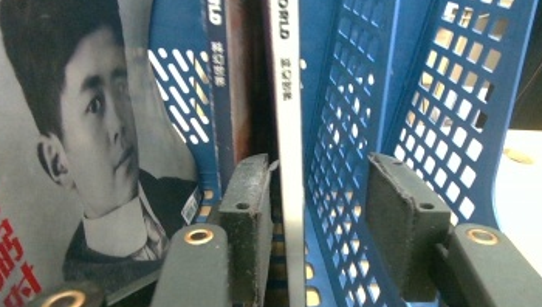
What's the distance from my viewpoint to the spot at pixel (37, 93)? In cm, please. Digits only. 13.3
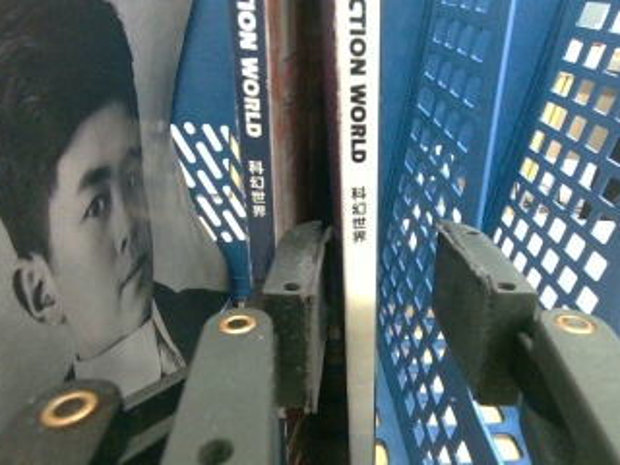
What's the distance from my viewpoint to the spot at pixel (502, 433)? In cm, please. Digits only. 25.1
